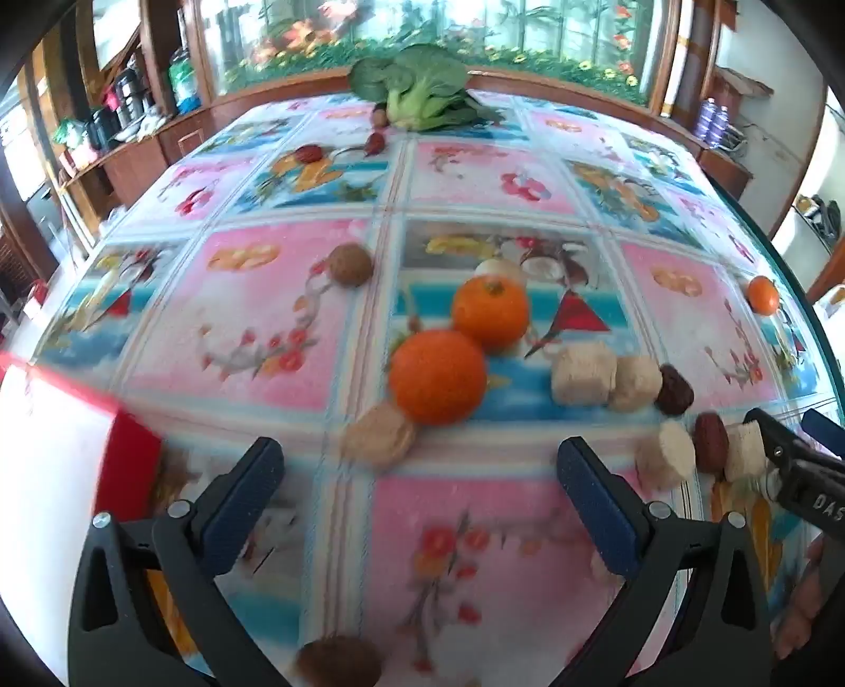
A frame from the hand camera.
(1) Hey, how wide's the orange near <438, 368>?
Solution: ~3.2 cm
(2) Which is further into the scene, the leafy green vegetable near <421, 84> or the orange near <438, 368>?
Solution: The leafy green vegetable
